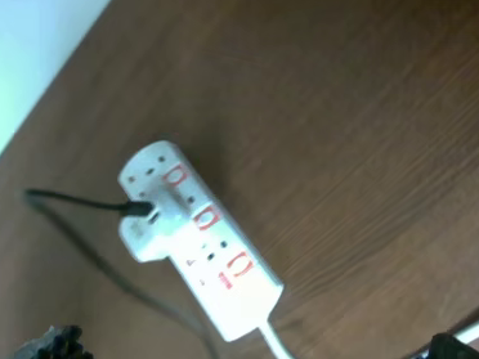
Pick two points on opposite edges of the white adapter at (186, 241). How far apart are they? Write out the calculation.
True size: about 20.7 cm
Opposite edges: (126, 164), (253, 328)
Apparent size = sqrt((253 - 126)^2 + (328 - 164)^2) = 207 px
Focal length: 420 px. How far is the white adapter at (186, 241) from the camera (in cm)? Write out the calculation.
Distance = focal length * true size / apparent size = 420 * 20.7 / 207 = 42.0 cm
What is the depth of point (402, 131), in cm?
34.6
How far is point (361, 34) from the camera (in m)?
0.368
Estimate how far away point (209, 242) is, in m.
0.382
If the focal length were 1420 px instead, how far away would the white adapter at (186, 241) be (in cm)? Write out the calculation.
Distance = focal length * true size / apparent size = 1420 * 20.7 / 207 = 142.0 cm
